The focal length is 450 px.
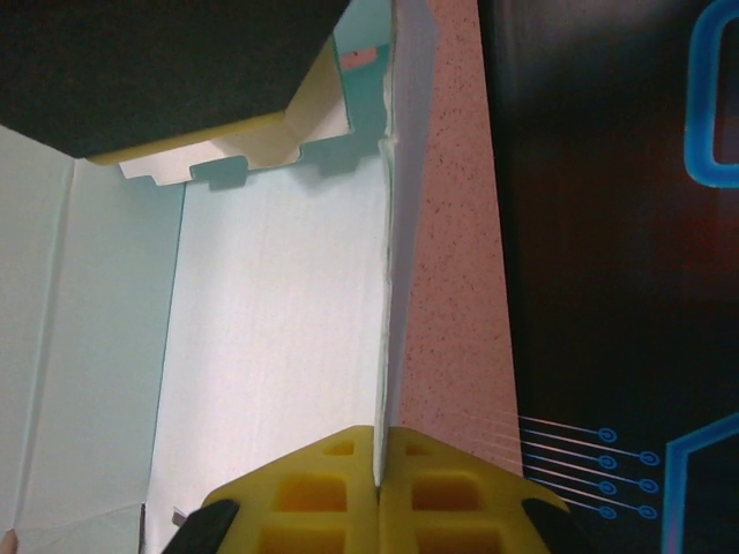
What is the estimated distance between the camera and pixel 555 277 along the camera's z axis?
44.1 cm

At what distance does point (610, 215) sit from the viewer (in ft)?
1.29

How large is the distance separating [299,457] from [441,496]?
0.02 meters

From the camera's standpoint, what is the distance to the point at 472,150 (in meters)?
0.37

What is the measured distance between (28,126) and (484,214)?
14.26 inches

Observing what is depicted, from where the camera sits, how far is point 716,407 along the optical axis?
405 millimetres

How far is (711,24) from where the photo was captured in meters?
0.31

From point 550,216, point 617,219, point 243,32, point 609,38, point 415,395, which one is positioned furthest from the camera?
point 550,216

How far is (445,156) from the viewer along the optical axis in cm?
32.9

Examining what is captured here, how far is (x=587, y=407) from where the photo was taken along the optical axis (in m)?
0.48

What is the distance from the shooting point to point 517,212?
1.438ft

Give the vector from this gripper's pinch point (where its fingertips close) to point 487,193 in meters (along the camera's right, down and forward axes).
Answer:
(0.101, -0.112, 0.305)

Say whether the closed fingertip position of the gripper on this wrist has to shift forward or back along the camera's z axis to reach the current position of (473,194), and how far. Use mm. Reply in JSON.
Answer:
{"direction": "forward", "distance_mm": 280}

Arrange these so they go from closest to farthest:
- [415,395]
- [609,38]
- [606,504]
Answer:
1. [415,395]
2. [609,38]
3. [606,504]

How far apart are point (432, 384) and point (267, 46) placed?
11.67 inches

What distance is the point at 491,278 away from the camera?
414 mm

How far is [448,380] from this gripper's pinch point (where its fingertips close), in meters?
0.27

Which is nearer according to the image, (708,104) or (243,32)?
(243,32)

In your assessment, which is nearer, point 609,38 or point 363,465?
point 363,465

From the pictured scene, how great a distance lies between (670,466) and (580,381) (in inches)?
4.69

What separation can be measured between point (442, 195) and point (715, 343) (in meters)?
0.28

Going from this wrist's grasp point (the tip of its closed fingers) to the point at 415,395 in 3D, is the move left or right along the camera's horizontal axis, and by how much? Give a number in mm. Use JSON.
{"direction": "right", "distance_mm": 29}

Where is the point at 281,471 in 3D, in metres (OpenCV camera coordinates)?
(-0.014, 0.030, 0.072)

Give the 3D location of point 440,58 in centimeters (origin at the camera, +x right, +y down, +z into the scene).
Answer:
(4.9, -15.7, 31.7)

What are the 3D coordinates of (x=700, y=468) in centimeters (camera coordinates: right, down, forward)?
(31.9, 18.1, 43.4)

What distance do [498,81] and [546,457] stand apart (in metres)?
0.42

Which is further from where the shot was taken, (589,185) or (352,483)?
(589,185)
